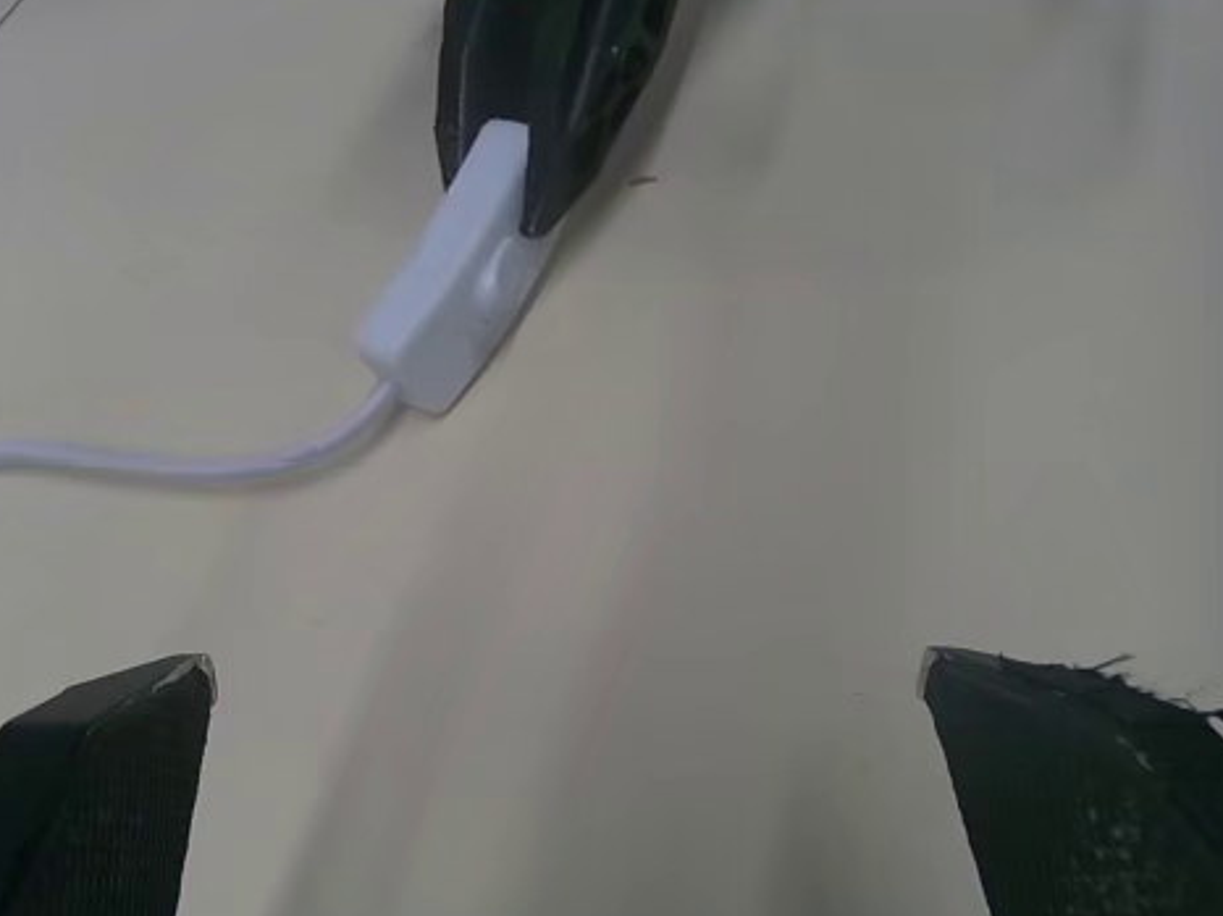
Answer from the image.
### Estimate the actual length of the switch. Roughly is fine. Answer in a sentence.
My estimate is 5 cm.

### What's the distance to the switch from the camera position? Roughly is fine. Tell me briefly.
Somewhere near 20 cm.

